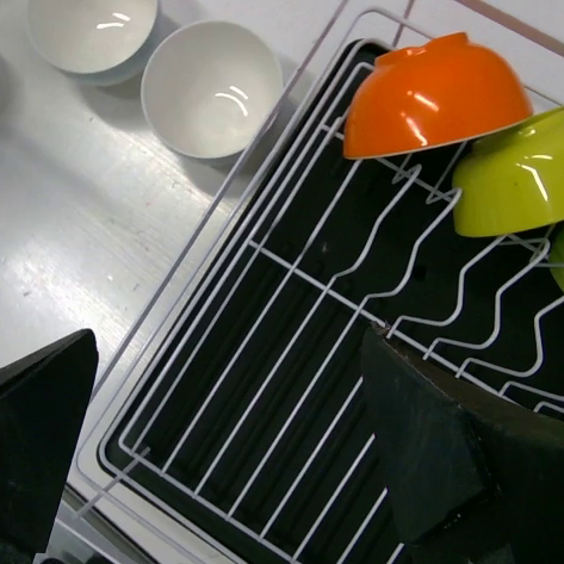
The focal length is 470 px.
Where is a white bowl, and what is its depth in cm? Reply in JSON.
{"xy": [214, 80], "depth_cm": 41.3}
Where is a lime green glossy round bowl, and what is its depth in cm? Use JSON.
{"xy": [541, 172], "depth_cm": 26.1}
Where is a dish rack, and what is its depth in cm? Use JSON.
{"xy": [240, 432], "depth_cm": 36.2}
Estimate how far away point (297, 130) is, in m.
0.39
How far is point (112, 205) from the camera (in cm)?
44.5
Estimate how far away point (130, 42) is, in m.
0.43
